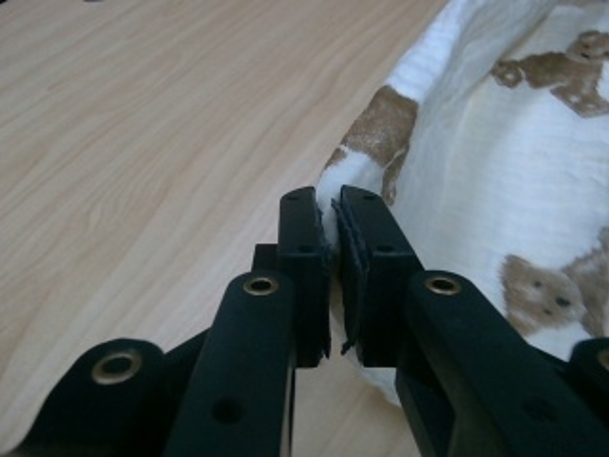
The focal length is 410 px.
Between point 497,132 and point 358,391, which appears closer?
point 358,391

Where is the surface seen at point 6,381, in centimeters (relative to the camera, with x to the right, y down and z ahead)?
(-12.9, 6.7, 17.5)

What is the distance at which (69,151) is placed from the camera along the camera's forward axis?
26.0 centimetres

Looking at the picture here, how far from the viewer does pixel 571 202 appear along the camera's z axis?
188 mm

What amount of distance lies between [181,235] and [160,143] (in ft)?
0.246

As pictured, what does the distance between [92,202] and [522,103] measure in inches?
9.65

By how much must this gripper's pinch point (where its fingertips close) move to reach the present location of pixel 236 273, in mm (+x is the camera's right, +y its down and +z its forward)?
(-40, 15, 81)

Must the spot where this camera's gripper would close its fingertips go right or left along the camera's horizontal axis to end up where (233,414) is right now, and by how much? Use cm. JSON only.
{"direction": "left", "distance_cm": 1.8}

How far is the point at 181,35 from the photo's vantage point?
0.329 meters

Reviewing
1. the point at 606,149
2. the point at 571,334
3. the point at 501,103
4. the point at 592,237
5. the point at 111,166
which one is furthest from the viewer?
the point at 111,166

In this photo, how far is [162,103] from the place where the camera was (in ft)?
0.909

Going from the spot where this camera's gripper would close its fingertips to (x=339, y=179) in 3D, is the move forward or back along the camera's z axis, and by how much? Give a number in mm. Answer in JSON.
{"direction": "forward", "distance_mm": 18}

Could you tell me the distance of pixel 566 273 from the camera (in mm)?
169

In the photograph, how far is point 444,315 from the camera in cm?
6.6

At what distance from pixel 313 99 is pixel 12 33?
0.306 metres

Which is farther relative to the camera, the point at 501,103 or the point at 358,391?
the point at 501,103

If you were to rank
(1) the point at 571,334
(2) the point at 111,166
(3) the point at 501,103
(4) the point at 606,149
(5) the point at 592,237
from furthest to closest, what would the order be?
(2) the point at 111,166 > (3) the point at 501,103 > (4) the point at 606,149 > (5) the point at 592,237 > (1) the point at 571,334

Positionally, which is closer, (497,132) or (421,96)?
(421,96)

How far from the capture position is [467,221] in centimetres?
18.7

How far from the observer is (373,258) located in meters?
0.080

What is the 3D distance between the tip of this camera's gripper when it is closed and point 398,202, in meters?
0.068

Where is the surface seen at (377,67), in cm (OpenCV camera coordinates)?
(4.8, -10.7, 27.3)

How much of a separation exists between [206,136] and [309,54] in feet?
0.328

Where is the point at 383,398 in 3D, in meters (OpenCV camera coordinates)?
(0.030, 0.064, 0.155)

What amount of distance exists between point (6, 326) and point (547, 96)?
0.300 metres

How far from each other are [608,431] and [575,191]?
0.176 meters

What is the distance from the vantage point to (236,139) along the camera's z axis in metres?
0.247
